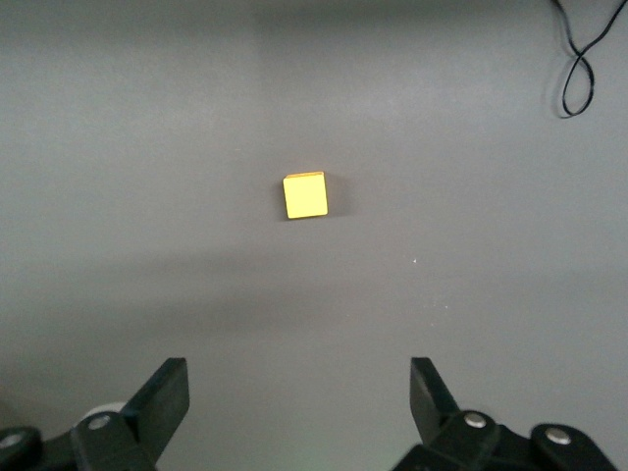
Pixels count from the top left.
Set the gripper width for the block @ (304, 188): how wide is it? (in millimeters) Roughly is fine.
=> About 50 mm.
